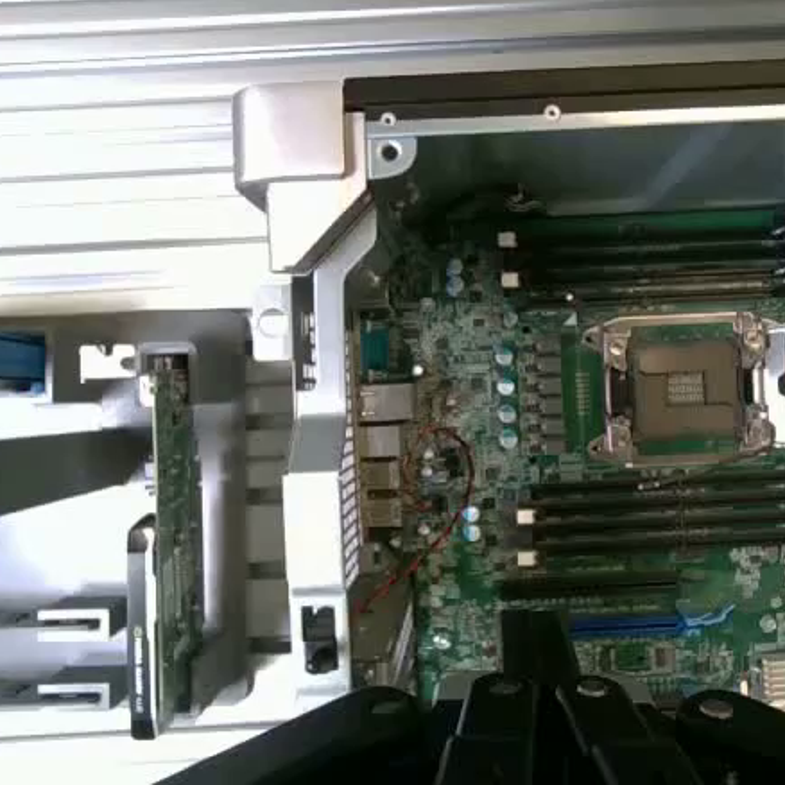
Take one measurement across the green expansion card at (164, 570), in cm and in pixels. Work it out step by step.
True span ≈ 16.2 cm
Endpoints: (164, 355), (164, 728)
Apparent span = 728 − 355 = 373 px
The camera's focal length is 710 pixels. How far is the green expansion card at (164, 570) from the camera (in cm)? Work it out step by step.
Depth = focal length × true span / apparent span = 710 × 16.2 / 373 = 30.8 cm
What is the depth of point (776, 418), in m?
0.354
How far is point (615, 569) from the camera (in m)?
0.359
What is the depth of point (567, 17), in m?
0.388
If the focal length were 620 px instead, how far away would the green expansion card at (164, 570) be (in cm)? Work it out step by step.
Depth = focal length × true span / apparent span = 620 × 16.2 / 373 = 26.9 cm
